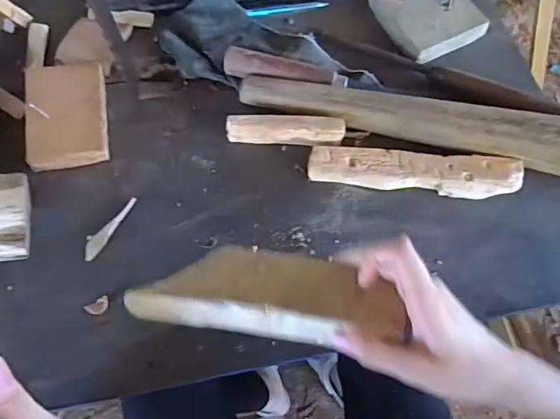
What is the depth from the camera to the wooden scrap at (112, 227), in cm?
41.0
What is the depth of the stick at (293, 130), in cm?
46.0
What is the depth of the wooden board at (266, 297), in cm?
32.7
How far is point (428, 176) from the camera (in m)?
0.443
